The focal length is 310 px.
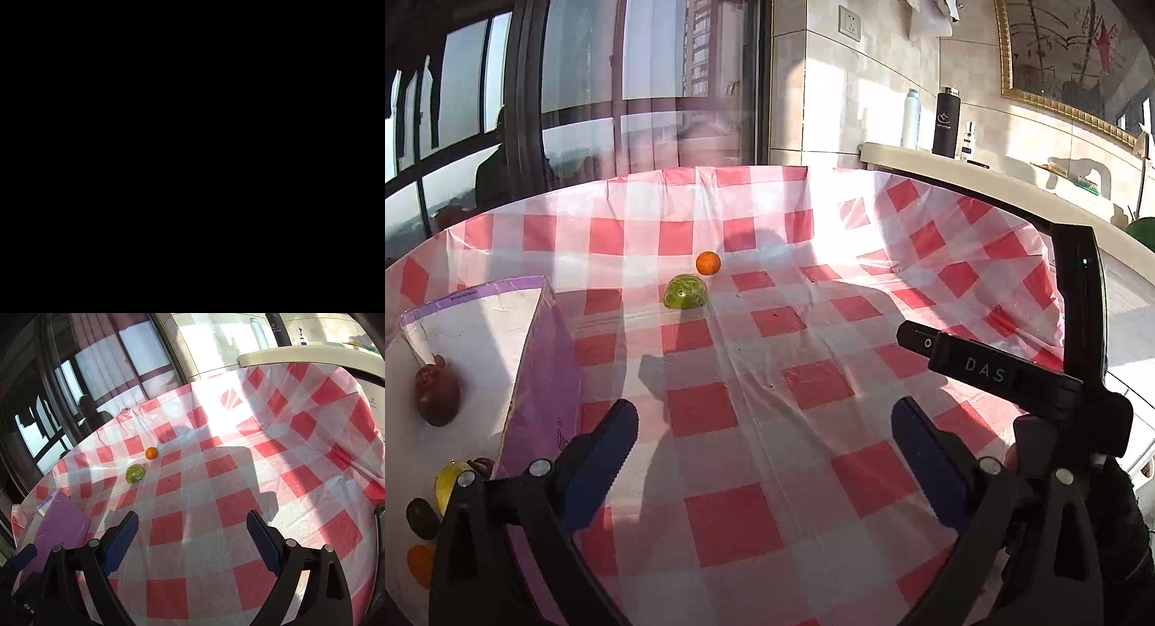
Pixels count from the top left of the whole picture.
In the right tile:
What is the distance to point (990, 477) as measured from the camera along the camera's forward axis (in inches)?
2.21

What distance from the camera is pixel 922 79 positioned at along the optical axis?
0.785 m

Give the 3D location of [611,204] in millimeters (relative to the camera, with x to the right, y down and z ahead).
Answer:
(-232, -159, 393)

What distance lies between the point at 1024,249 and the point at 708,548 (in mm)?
502

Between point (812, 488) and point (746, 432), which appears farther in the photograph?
point (746, 432)

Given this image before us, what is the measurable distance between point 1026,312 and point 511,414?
55.9cm

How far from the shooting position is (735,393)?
278mm

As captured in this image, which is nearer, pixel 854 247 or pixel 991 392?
pixel 991 392

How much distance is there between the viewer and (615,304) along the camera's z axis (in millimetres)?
402

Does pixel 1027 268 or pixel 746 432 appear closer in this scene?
pixel 746 432

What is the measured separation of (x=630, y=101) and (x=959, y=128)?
3.374 ft

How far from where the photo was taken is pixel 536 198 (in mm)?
335

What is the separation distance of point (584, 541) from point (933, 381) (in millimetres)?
351

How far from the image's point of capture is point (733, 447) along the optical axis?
0.230 metres

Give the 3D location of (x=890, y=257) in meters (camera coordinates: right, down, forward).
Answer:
(0.220, -0.100, 0.529)

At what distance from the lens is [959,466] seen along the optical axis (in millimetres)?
65

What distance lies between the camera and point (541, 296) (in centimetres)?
18.6
